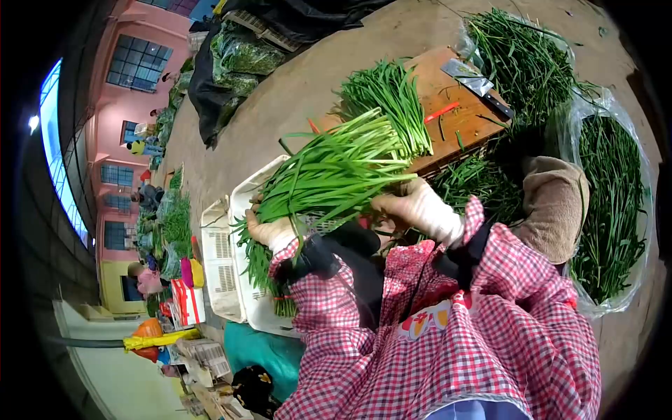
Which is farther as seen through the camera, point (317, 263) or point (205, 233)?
point (205, 233)

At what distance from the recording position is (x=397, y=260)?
0.52m

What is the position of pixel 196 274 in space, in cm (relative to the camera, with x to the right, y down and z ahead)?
(-156.4, 65.3, 178.4)

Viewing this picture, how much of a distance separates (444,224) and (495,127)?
1.298 ft

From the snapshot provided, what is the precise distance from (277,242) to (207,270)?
1.09 m

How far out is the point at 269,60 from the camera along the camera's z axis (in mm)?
1306

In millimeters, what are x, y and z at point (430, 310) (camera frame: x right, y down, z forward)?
(126, 147, 280)

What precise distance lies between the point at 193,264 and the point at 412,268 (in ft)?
7.13

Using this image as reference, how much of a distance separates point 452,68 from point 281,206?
62.4 centimetres

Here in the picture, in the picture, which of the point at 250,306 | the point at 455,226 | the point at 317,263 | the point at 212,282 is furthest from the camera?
the point at 212,282

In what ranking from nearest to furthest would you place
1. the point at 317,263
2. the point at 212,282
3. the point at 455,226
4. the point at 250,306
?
the point at 455,226, the point at 317,263, the point at 250,306, the point at 212,282

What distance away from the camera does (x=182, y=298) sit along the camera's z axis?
1572 mm

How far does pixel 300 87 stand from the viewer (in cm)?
124.2

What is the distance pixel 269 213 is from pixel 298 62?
140.3 centimetres

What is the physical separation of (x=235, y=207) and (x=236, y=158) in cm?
94.6

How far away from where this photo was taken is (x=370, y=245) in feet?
2.21

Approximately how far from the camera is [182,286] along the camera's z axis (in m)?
1.63

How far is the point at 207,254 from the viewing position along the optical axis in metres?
1.10

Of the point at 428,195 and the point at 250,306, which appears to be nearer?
the point at 428,195

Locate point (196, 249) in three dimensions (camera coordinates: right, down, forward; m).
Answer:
(-1.592, 0.397, 1.871)

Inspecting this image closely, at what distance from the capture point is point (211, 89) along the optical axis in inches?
49.55

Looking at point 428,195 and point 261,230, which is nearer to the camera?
point 428,195

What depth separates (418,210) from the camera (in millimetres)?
279
